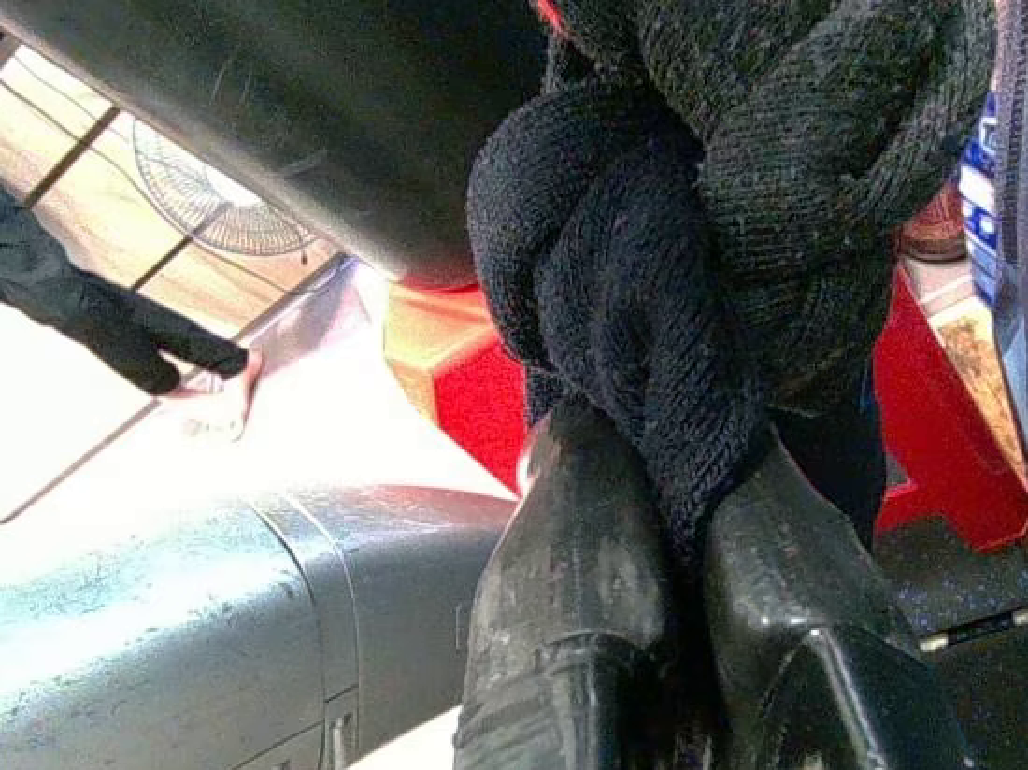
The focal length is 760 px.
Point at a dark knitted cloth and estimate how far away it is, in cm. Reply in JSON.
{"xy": [686, 213], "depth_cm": 7.1}
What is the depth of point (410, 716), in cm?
25.6
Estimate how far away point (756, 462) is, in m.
0.066
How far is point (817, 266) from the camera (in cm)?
7.4
